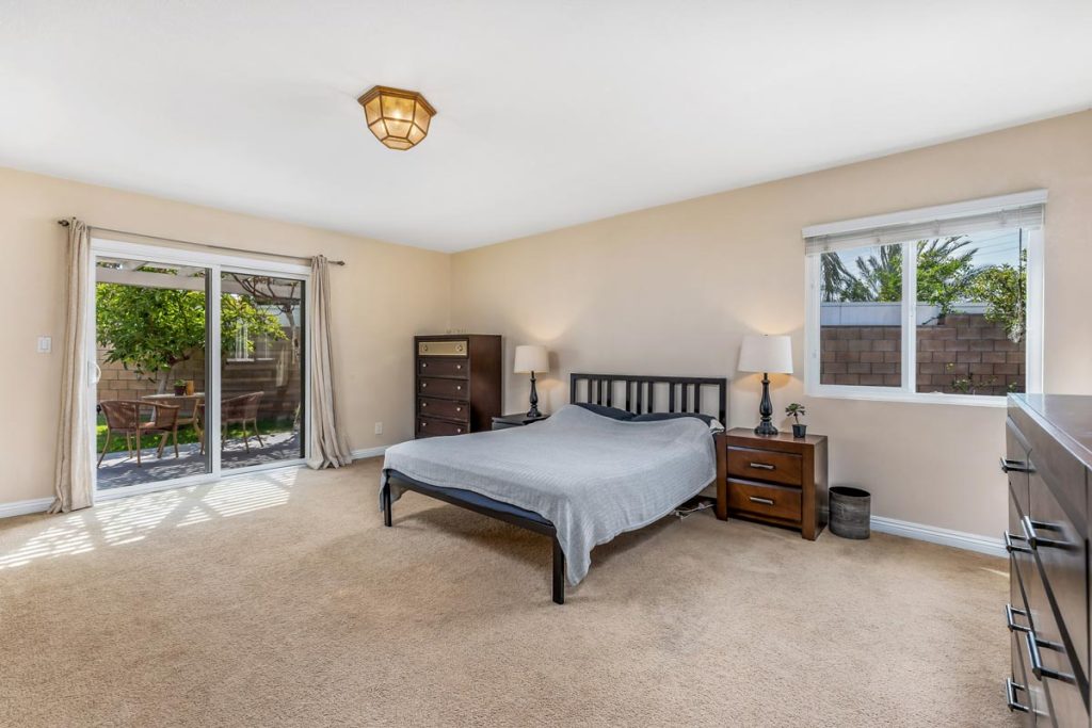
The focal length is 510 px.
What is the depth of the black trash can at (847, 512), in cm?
327.5
